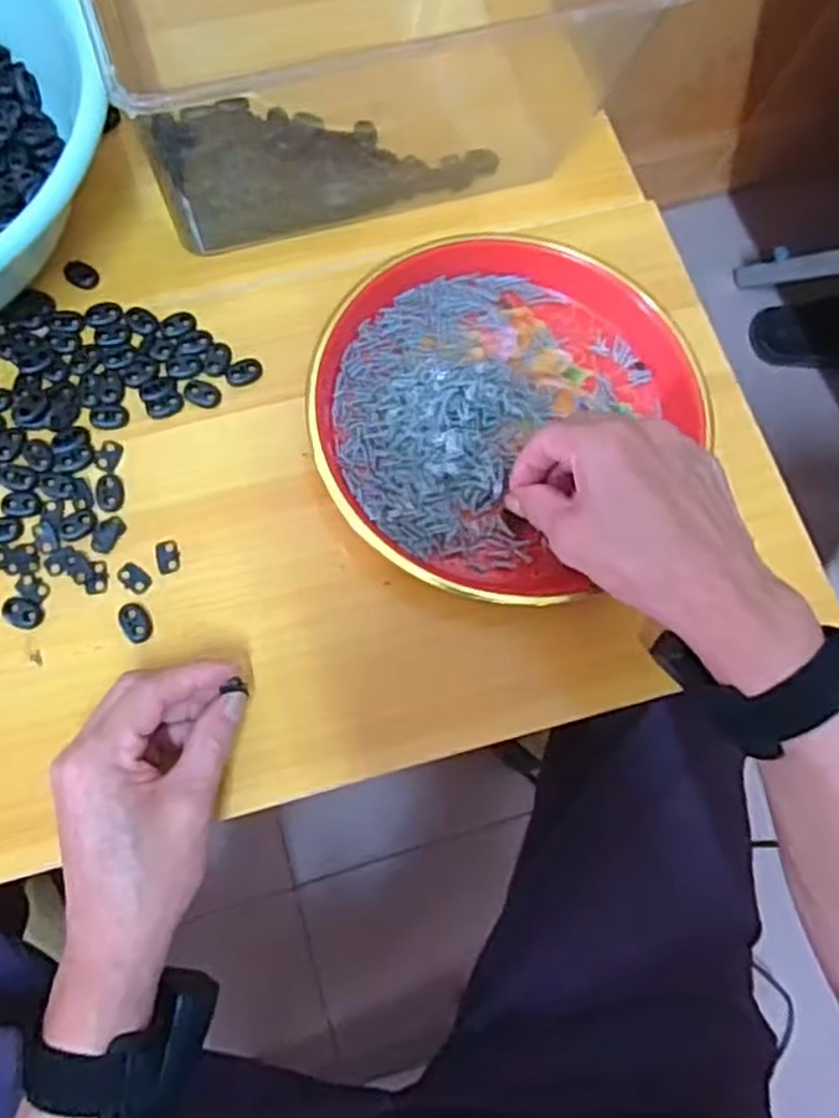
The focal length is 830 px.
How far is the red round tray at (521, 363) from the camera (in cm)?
47.1
